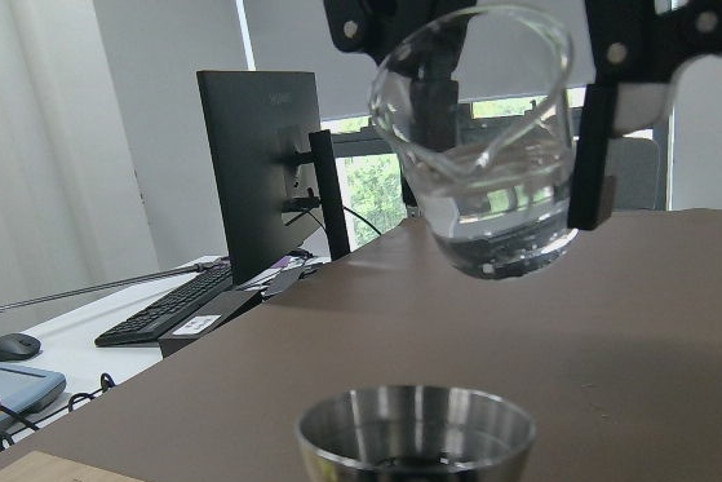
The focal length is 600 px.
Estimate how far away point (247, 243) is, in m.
0.949
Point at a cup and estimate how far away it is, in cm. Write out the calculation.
Position in the image: (469, 102)
Edges: (390, 144), (570, 140)
Apparent span = √((570 - 390)² + (144 - 140)²) = 180 px
Actual span ≈ 4.5 cm
Distance = focal length · actual span / apparent span = 600 · 4.5 / 180 = 15.0 cm
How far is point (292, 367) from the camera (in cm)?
69.0
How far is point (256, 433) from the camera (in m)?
0.562
